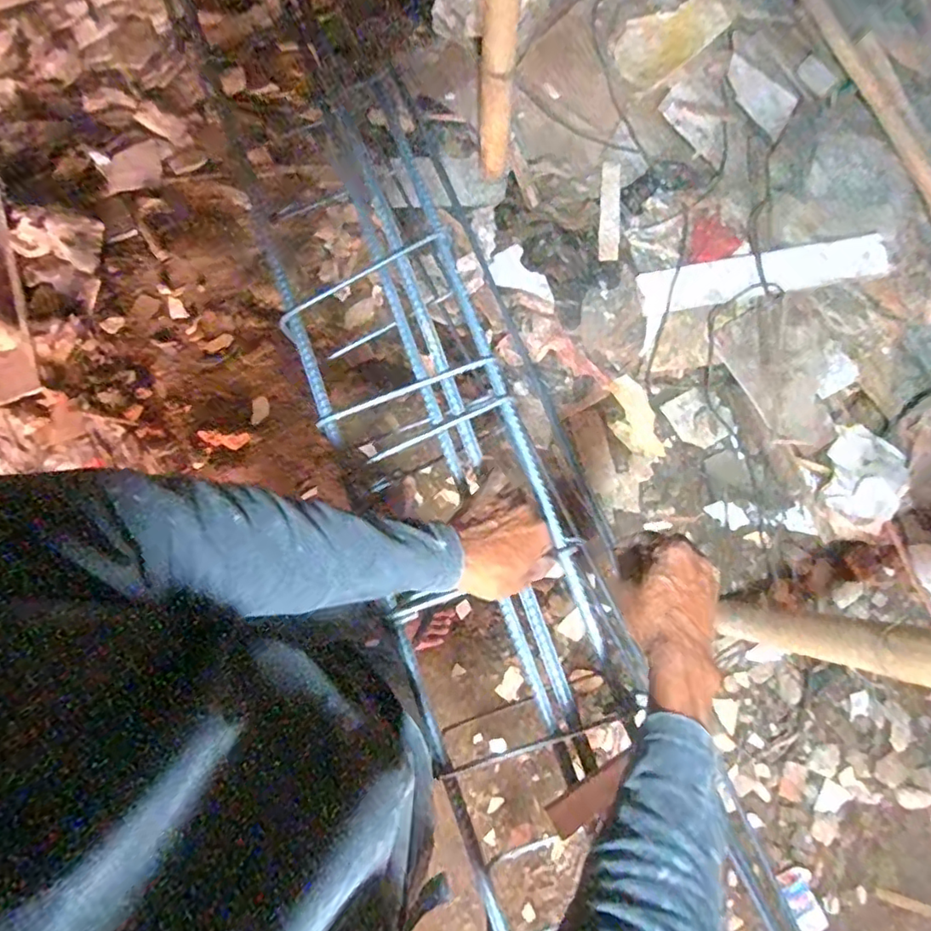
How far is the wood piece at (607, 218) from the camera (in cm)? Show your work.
Edge pixels: (611, 162), (608, 262)
Real size ~ 25.1 cm
Apparent size = sqrt((611 - 608)**2 + (262 - 162)**2) = 100 px
Focal length ~ 590 px
Distance from the camera = focal length * real size / apparent size = 590 * 25.1 / 100 = 148.1 cm
